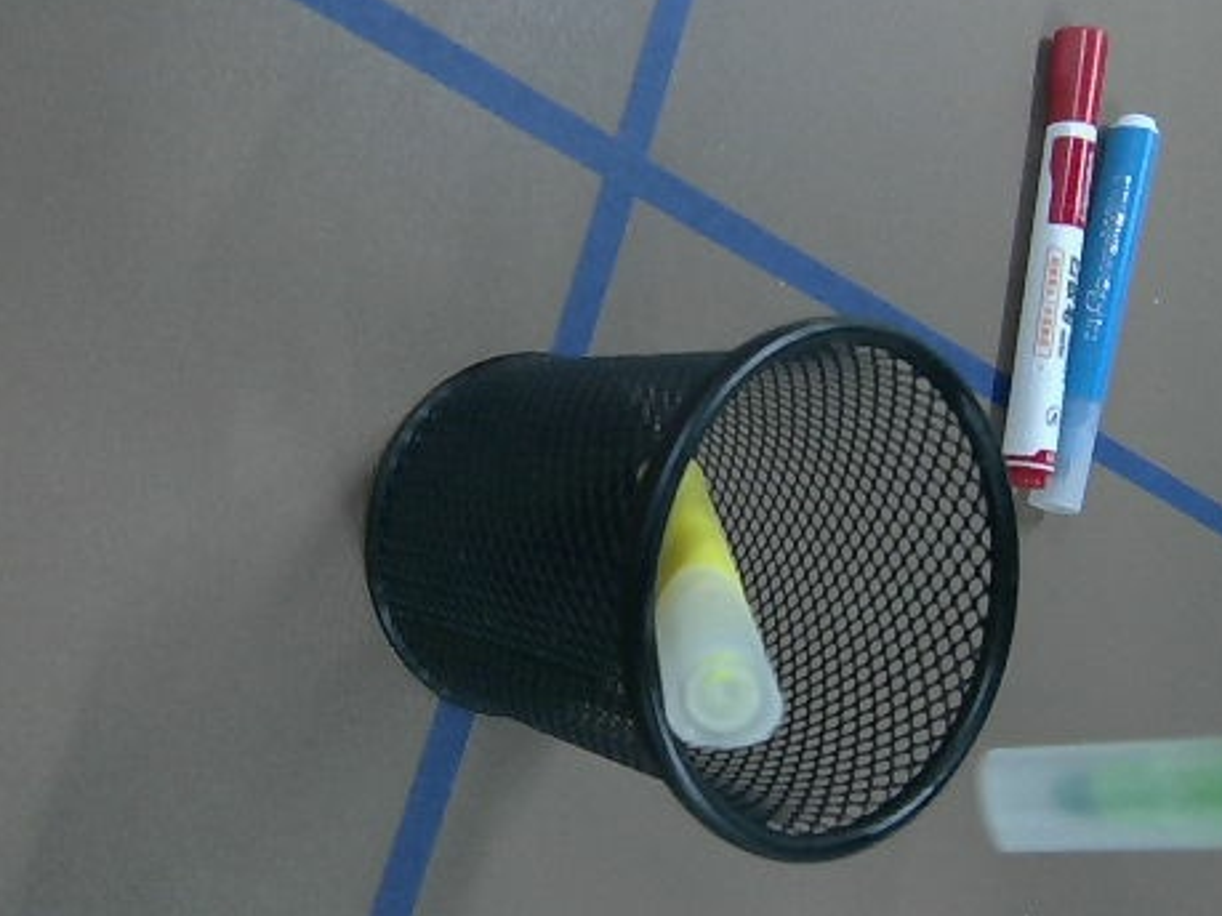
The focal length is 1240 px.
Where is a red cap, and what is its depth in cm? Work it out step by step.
Pixel: (1082, 46)
Edges: (1078, 27), (1078, 118)
Apparent size = 118 - 27 = 91 px
Actual size ≈ 2.8 cm
Distance from the camera = focal length × actual size / apparent size = 1240 × 2.8 / 91 = 38.2 cm
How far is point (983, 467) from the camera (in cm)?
23.1
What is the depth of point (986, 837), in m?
0.377
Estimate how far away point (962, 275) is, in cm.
36.5
